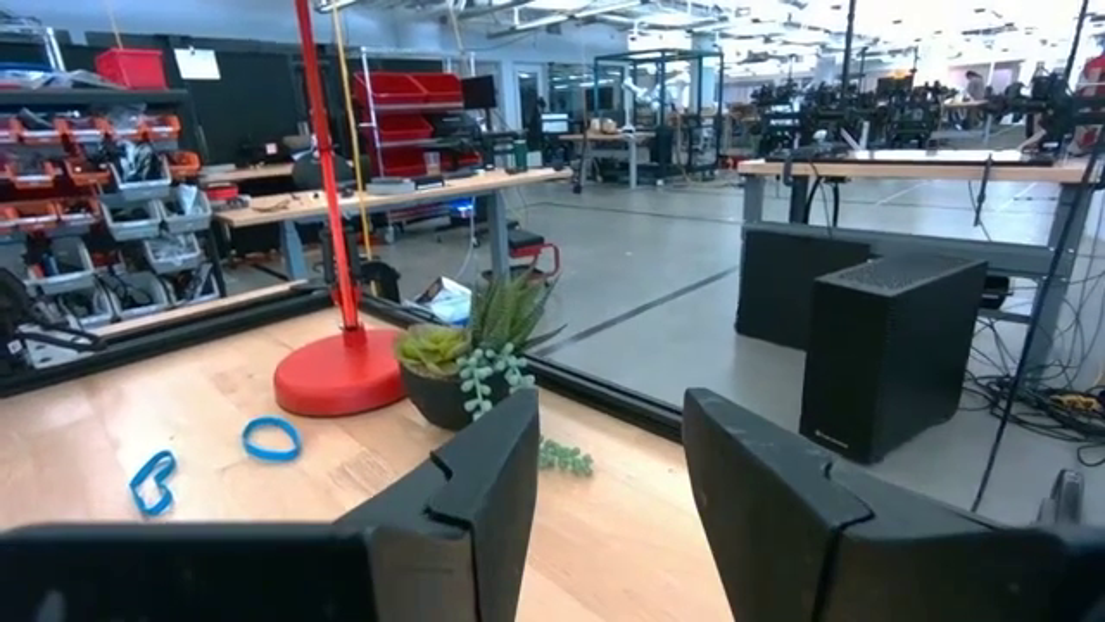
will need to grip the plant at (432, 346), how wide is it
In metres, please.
~0.057 metres.
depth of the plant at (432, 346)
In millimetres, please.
~435 millimetres.
